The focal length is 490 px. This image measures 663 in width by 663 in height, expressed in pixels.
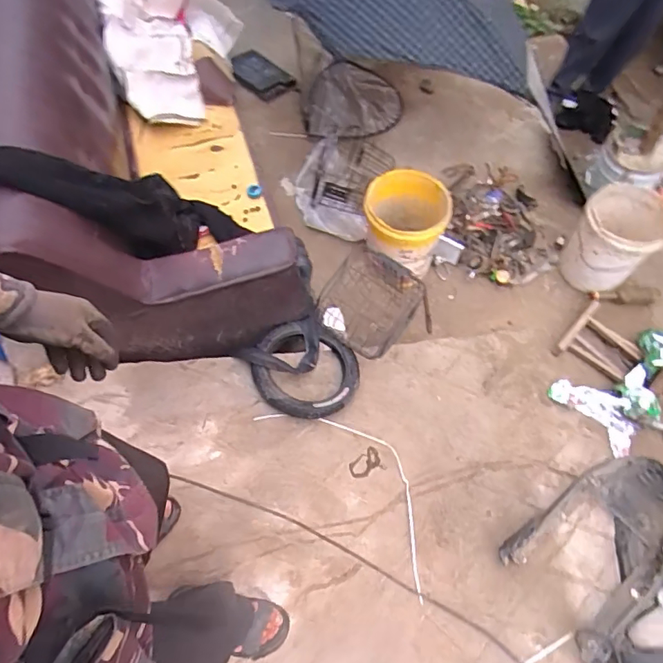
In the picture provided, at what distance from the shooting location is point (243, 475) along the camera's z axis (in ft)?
4.47

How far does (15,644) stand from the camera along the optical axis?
27.2 cm

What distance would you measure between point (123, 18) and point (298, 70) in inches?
26.67

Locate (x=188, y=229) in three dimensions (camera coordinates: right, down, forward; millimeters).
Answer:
(-466, -336, 1669)

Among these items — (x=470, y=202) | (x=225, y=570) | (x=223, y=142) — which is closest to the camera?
(x=225, y=570)

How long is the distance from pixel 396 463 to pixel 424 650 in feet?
1.60

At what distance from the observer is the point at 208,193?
5.860 ft

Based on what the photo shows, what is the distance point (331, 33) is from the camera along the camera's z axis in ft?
5.64

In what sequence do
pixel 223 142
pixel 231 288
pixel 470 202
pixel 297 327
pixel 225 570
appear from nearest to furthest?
pixel 225 570 → pixel 231 288 → pixel 297 327 → pixel 223 142 → pixel 470 202

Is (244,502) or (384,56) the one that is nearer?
(244,502)

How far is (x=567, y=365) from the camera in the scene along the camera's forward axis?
5.764 ft

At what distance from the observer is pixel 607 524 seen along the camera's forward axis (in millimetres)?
1504

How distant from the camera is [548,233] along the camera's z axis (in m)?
2.06

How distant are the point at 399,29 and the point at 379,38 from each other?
0.07 meters

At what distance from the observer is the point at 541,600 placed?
4.377ft

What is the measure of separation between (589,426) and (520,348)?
1.181 feet

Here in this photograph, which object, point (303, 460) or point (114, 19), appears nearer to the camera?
point (303, 460)

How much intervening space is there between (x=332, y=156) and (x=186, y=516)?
147.9 centimetres

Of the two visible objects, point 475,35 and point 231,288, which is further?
point 475,35

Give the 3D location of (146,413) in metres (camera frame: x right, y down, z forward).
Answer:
(-0.508, 0.228, 1.392)

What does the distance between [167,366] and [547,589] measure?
4.191 feet

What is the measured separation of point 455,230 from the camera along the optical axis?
1988 millimetres

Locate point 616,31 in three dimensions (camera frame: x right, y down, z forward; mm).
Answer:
(1191, -1246, 2007)
